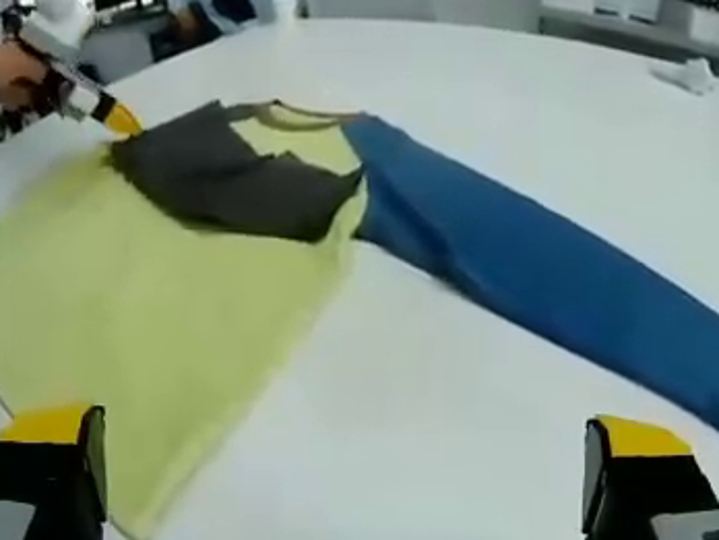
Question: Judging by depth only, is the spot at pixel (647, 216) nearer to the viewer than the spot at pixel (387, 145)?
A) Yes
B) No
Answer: A

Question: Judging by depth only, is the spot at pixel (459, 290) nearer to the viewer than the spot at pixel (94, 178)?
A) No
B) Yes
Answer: B

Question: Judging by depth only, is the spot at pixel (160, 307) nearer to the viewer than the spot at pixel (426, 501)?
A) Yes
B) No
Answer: B

